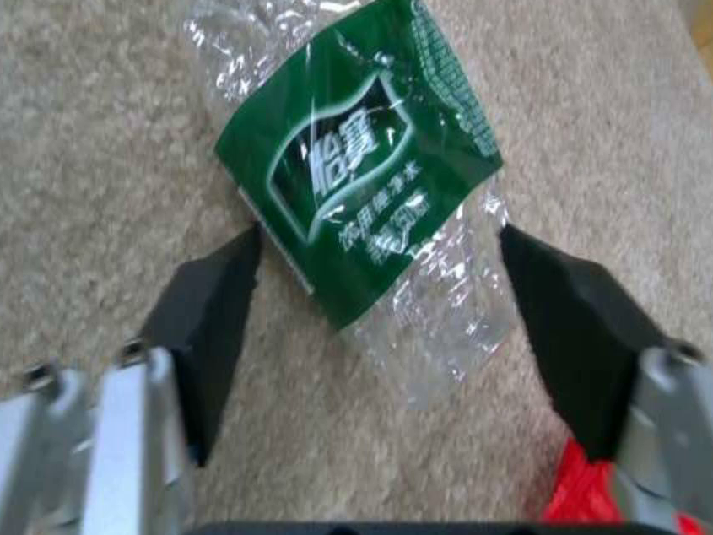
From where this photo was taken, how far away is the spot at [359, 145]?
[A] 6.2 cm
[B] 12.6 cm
B
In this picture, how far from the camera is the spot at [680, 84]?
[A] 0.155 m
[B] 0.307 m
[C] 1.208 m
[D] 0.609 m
B
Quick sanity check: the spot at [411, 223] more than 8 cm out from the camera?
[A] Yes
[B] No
A
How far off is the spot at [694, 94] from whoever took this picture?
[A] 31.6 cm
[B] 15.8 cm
A
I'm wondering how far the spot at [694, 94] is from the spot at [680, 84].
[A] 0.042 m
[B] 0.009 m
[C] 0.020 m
C
